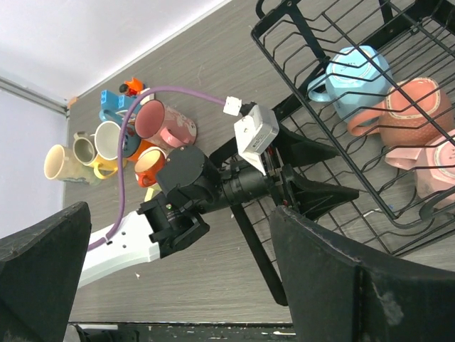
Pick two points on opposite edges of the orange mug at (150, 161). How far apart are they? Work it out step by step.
True size ~ 8.5 cm
Endpoints: (139, 186), (157, 148)
Size in the image = sqrt((157 - 139)**2 + (186 - 148)**2) = 42 px
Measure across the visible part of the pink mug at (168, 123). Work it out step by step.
True size ~ 8.2 cm
Endpoints: (156, 145), (176, 110)
Size in the image = sqrt((176 - 156)**2 + (145 - 110)**2) = 40 px
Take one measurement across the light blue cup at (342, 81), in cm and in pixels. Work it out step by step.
True size ~ 7.5 cm
Endpoints: (327, 67), (368, 106)
Size in the image = sqrt((368 - 327)**2 + (106 - 67)**2) = 57 px
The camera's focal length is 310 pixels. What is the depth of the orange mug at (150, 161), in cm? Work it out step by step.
Distance from the camera = focal length * true size / size in the image = 310 * 8.5 / 42 = 62.7 cm
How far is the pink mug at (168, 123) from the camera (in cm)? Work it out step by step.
Distance from the camera = focal length * true size / size in the image = 310 * 8.2 / 40 = 63.5 cm
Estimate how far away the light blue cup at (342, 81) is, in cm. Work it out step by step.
Distance from the camera = focal length * true size / size in the image = 310 * 7.5 / 57 = 40.8 cm
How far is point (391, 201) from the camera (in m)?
0.43
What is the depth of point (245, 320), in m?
0.54
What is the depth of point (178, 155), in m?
0.37
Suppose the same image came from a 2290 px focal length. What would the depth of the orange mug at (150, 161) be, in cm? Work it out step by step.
Distance from the camera = focal length * true size / size in the image = 2290 * 8.5 / 42 = 463.5 cm
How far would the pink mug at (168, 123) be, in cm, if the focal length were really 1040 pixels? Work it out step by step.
Distance from the camera = focal length * true size / size in the image = 1040 * 8.2 / 40 = 213.2 cm
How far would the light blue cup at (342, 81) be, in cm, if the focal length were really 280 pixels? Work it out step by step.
Distance from the camera = focal length * true size / size in the image = 280 * 7.5 / 57 = 36.8 cm
